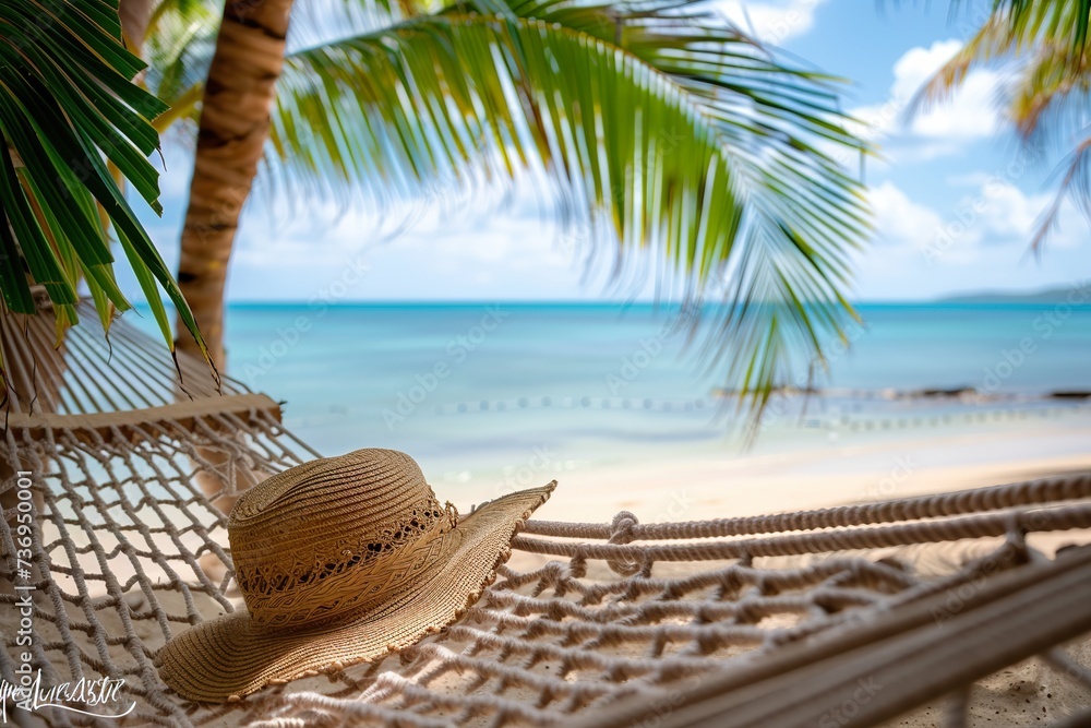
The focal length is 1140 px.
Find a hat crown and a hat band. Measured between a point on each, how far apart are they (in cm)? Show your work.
Hat crown: at (333, 536), depth ≈ 96.8 cm
Hat band: at (355, 576), depth ≈ 98.3 cm
Offset in the image plane ≈ 4.0 cm
Depth offset = 98.3 − 96.8 = 1.5 cm
Distance = √(offset in the image plane² + depth offset²) = √(4.0² + 1.5²) = 4.3 cm
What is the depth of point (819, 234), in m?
1.47
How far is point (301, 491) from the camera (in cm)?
97.6
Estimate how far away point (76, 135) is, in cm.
81.8
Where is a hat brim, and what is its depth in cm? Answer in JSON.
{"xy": [352, 641], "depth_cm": 96.5}
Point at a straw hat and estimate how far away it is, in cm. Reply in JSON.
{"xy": [339, 571], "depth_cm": 97.6}
